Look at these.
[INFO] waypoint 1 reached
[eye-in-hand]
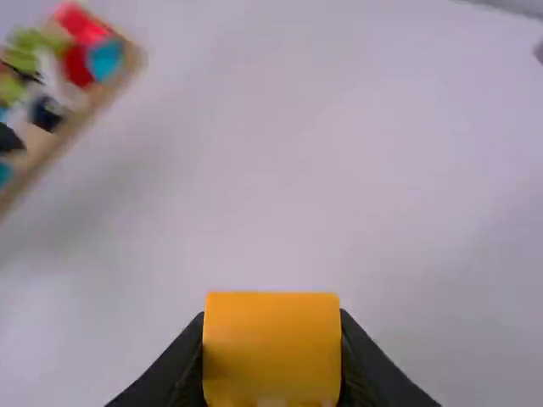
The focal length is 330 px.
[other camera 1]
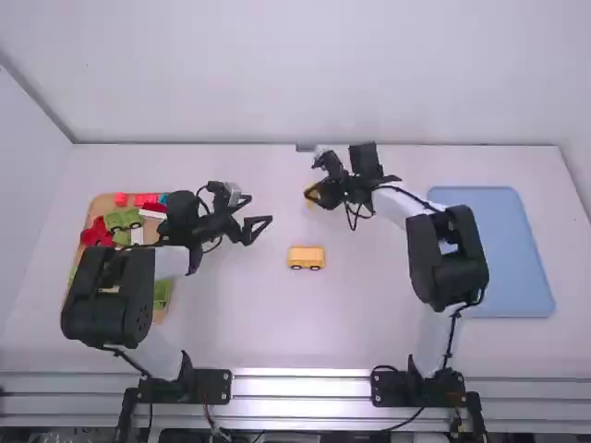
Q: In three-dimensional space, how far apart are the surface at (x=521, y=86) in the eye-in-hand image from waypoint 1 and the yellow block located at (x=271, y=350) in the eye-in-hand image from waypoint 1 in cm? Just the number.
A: 24.7
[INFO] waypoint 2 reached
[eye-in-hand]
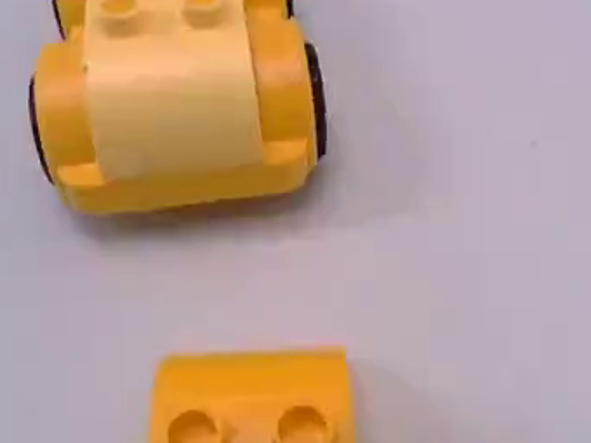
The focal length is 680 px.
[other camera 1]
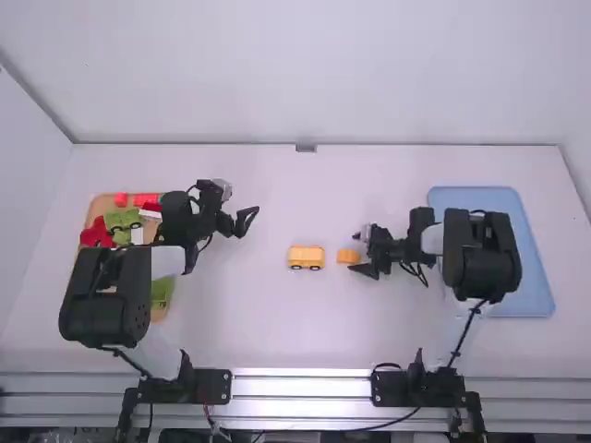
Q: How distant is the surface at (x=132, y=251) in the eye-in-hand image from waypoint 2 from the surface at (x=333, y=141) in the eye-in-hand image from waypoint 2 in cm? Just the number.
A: 5.6
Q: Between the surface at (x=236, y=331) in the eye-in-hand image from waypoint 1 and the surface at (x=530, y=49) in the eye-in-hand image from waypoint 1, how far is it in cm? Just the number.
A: 27.8
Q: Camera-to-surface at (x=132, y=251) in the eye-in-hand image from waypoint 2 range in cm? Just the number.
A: 15.3
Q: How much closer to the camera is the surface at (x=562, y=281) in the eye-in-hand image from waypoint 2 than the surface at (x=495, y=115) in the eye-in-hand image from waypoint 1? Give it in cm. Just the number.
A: 7.3
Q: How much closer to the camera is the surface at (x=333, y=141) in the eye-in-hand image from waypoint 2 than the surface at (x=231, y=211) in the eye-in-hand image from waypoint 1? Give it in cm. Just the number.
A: 9.3
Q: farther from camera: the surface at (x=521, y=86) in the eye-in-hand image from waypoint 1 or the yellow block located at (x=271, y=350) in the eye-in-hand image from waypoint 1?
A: surface at (x=521, y=86) in the eye-in-hand image from waypoint 1
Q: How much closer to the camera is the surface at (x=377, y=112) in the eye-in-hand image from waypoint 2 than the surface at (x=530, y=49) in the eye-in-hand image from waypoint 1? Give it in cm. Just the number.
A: 4.9
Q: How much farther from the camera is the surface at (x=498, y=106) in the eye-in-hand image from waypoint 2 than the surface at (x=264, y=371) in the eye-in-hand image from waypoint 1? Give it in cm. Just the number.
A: 10.5
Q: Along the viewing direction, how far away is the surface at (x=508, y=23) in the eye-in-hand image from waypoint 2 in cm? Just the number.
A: 20.3
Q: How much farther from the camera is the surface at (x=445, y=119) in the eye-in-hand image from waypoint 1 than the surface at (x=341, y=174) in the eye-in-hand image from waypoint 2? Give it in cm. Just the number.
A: 6.4
